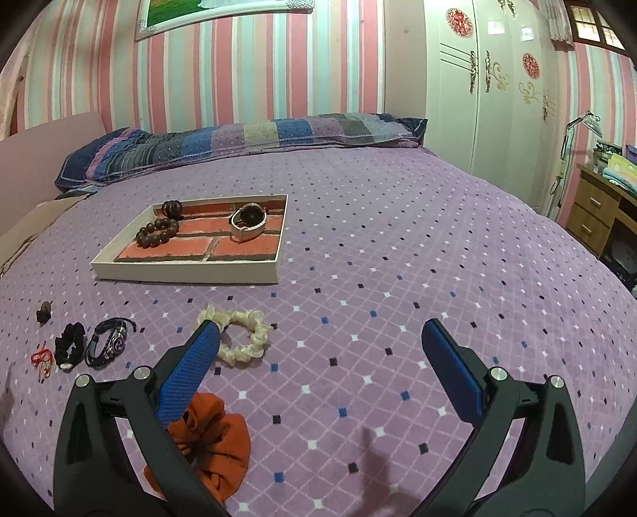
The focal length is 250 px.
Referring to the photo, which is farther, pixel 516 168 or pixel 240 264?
pixel 516 168

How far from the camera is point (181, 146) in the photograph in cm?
100.7

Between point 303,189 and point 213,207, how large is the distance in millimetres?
230

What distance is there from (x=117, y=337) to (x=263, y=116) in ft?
5.72

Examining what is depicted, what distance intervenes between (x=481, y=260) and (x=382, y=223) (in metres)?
0.19

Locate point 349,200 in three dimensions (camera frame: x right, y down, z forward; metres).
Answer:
(0.070, -0.119, 0.542)

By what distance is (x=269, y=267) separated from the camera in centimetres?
29.7

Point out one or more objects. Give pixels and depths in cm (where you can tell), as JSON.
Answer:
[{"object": "cream hair tie", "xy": [247, 338]}, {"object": "dark hair clip", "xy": [171, 209], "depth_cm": 45.0}, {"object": "brown bead bracelet", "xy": [157, 233]}, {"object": "orange hair tie", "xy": [217, 442]}, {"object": "watch", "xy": [249, 221]}, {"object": "white tray", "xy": [186, 273], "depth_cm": 29.4}]

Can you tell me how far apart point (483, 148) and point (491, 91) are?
42.7cm

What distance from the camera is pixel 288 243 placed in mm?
395

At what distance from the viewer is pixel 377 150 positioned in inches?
44.13

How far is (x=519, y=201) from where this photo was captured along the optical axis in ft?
1.98

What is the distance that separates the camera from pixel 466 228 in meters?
0.43

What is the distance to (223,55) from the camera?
1225 millimetres

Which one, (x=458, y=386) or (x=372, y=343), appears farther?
(x=372, y=343)

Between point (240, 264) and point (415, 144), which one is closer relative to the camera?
point (240, 264)

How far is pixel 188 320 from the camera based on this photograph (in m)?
0.25

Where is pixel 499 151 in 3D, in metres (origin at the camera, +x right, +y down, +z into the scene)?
(1.286, -0.723, 1.284)
